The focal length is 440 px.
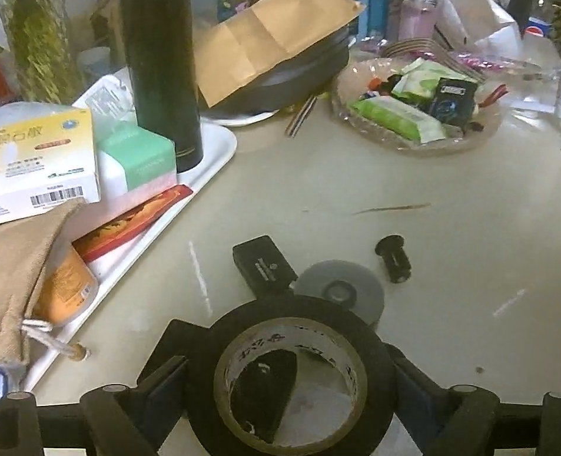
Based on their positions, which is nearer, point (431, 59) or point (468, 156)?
point (468, 156)

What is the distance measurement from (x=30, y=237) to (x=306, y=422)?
0.209 meters

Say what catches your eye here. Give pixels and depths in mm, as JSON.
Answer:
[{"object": "pale round table", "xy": [501, 250], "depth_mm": 353}, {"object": "cloth pouch", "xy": [6, 286], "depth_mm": 227}]

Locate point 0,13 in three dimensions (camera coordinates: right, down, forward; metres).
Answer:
(-0.276, -0.218, 0.331)

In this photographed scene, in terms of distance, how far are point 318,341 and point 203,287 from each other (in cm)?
19.3

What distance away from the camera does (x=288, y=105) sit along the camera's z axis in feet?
1.648

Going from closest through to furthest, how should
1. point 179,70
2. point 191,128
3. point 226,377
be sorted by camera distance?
1. point 226,377
2. point 179,70
3. point 191,128

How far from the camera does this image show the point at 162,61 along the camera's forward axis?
14.44 inches

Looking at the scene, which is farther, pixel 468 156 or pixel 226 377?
pixel 468 156

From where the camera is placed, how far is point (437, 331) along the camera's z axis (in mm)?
293

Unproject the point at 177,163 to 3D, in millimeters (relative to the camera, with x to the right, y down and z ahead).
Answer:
(-102, -65, 426)

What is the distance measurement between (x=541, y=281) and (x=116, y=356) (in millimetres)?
344

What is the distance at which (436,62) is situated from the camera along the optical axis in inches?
22.94

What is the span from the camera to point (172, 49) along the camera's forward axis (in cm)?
36.5

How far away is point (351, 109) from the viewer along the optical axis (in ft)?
1.627

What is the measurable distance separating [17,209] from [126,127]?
14.6 centimetres

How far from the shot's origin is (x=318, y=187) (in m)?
0.422

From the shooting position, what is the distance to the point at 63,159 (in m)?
0.297
